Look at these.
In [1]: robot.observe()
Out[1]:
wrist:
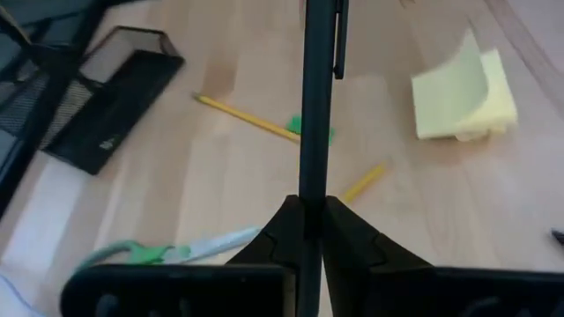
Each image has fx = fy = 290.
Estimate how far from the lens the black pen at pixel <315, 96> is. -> 9.5 cm
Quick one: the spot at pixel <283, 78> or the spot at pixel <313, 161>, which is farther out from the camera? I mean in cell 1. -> The spot at pixel <283, 78>
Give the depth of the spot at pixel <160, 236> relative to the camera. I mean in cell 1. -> 28.9 cm
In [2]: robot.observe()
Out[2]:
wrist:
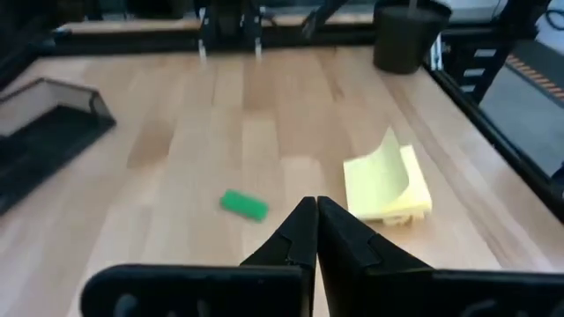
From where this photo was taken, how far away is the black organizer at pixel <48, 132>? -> 37.0 cm
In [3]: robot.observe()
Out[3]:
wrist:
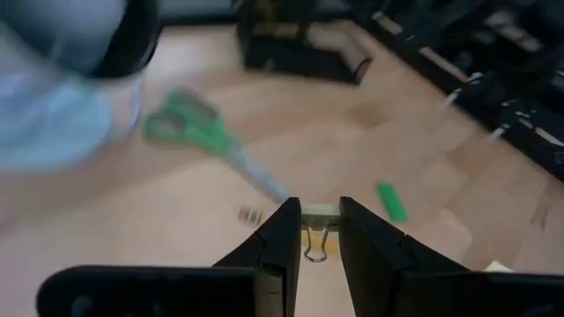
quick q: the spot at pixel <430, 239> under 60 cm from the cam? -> Yes
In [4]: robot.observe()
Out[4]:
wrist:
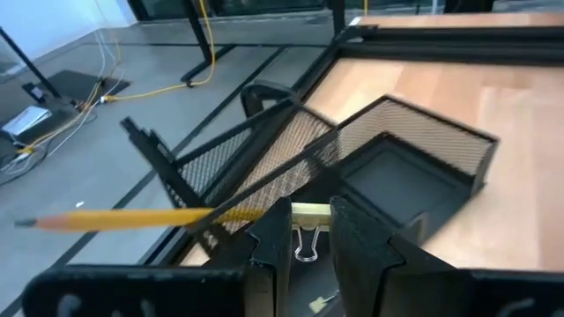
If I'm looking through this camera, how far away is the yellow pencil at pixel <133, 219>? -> 11.6 cm
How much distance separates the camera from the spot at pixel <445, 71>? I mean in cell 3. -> 64.6 cm
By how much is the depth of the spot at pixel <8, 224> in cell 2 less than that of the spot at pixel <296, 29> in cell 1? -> 12.4 cm
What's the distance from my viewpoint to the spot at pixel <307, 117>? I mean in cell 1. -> 9.7 cm
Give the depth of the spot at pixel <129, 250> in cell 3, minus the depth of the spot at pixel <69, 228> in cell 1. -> -10.7 cm
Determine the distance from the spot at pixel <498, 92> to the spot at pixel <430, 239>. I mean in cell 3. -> 39.3 cm
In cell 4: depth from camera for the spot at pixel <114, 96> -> 256.4 cm
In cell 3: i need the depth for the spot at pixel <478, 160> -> 47.7 cm
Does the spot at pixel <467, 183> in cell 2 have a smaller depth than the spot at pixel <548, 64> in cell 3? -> No
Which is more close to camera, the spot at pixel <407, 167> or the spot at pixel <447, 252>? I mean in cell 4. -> The spot at pixel <447, 252>
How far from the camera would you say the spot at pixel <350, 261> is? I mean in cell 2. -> 6.1 cm
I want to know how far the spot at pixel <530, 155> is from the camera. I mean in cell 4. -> 24.6 cm
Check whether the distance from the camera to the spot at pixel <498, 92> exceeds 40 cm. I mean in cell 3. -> Yes
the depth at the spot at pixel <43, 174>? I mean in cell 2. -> 31.8 cm
